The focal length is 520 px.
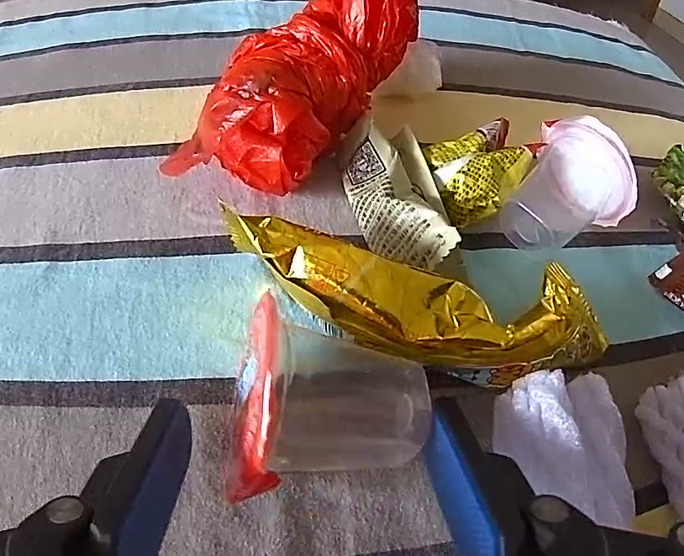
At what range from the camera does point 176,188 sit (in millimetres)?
180

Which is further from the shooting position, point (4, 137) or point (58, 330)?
point (4, 137)

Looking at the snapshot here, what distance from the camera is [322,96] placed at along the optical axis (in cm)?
16.8

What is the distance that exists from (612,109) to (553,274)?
18.0 cm

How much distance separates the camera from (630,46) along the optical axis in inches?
13.55

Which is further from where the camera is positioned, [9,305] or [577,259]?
[577,259]

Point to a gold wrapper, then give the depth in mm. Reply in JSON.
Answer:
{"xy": [425, 300], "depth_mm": 130}

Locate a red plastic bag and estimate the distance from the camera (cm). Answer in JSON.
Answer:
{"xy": [307, 82], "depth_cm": 16.5}

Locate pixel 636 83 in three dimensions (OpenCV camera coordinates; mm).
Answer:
(206, -133, 298)

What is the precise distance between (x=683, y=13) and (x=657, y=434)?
268.6cm

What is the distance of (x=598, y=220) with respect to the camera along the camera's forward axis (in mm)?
188

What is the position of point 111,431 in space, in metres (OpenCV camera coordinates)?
(-0.061, 0.041, 0.124)

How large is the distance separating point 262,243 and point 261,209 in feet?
0.156

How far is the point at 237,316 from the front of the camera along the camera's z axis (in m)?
0.151

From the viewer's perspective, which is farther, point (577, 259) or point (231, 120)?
point (577, 259)

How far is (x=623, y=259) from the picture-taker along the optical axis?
0.622 feet

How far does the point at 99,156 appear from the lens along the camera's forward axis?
0.187 meters

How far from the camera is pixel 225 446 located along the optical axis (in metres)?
0.127

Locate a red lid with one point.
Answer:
(255, 408)

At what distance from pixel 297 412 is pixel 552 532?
2.34 inches
